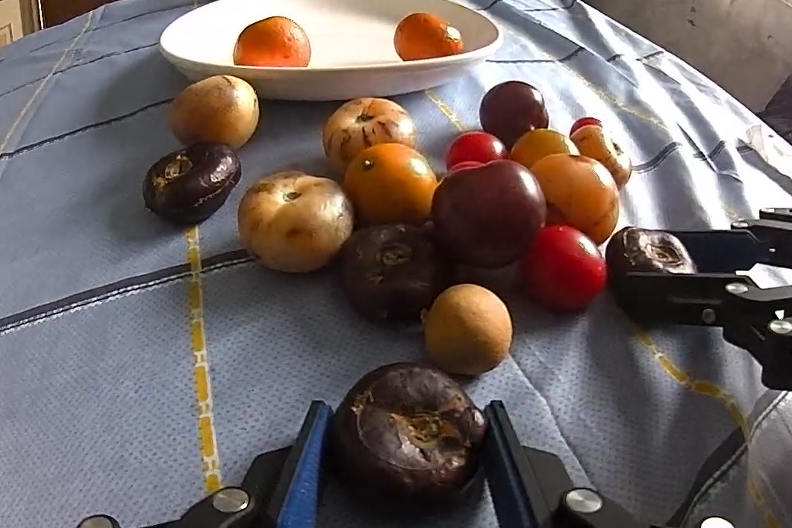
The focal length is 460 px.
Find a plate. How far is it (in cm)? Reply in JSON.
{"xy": [351, 23], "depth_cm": 36.9}
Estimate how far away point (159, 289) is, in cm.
16.4
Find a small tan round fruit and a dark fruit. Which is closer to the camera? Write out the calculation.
Small tan round fruit: pixel (468, 323), depth ≈ 13.6 cm
Dark fruit: pixel (405, 431), depth ≈ 10.8 cm
Comparison: 10.8 < 13.6
Answer: dark fruit
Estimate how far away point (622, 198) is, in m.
0.23
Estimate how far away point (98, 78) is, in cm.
29.7
